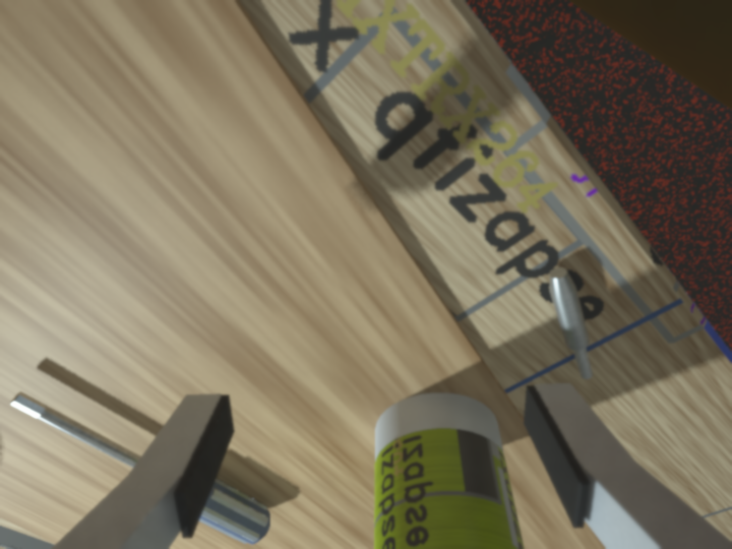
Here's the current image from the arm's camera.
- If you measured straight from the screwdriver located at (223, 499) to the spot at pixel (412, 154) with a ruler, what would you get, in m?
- 0.168 m or so.
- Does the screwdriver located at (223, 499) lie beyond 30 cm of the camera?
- nope
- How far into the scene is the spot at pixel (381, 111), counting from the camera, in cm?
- Approximately 12.2 cm.
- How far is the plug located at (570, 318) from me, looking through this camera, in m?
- Somewhere near 0.153 m.
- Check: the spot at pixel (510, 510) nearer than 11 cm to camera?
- nope
